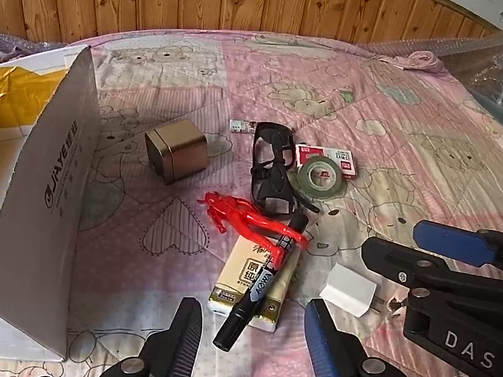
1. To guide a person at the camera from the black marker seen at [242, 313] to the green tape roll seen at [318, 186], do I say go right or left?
Right
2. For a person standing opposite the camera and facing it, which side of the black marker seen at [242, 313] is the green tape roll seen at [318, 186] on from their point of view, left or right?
Left
